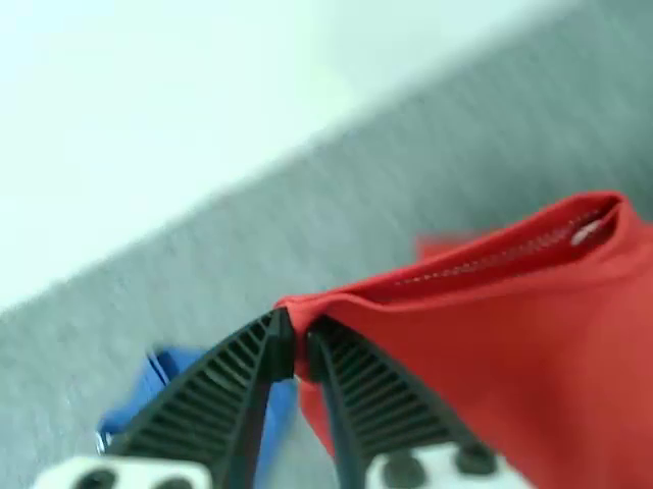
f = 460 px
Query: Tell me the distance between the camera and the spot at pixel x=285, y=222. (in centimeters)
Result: 38.8 cm
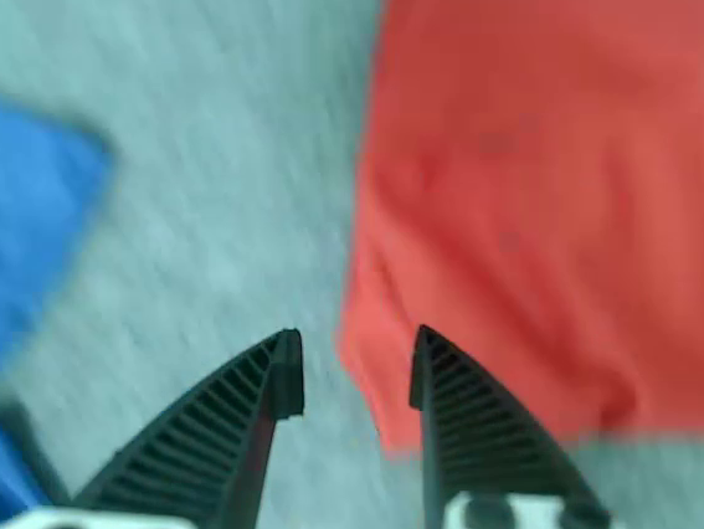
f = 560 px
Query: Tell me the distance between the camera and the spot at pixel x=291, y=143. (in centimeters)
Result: 21.0 cm
